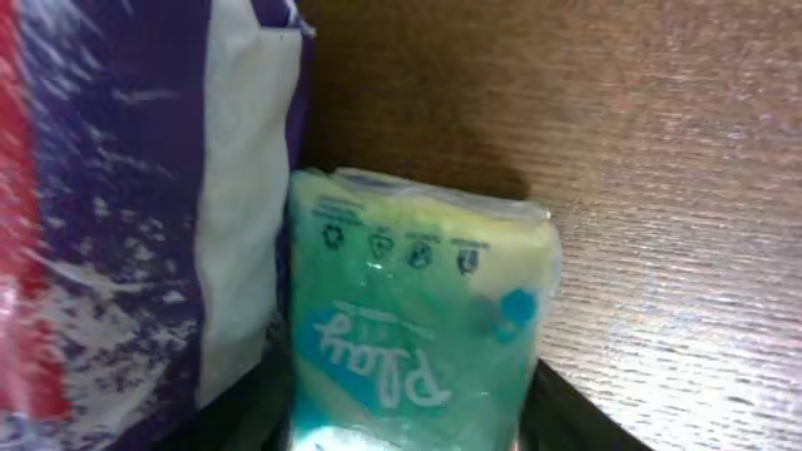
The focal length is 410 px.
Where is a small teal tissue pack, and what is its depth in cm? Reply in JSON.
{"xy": [421, 301], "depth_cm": 7.2}
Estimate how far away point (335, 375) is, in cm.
8.1
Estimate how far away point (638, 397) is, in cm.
10.0
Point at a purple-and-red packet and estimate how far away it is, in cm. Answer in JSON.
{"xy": [127, 188], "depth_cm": 5.1}
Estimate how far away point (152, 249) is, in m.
0.056
